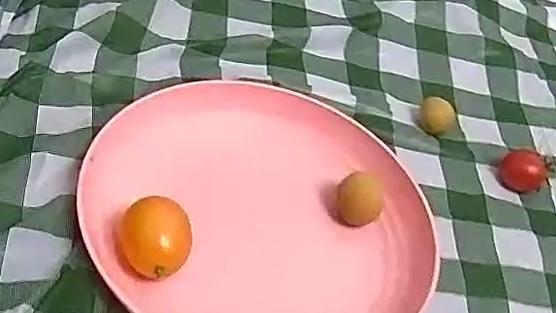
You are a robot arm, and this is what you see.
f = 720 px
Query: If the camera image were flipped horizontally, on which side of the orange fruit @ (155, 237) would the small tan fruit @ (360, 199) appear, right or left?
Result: Left.
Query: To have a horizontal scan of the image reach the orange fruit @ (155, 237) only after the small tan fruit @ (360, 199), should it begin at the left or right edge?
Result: Right.
